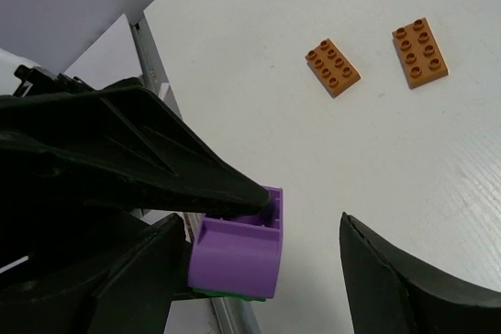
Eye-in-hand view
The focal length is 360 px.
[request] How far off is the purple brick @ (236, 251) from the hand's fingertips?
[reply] 0.9 in
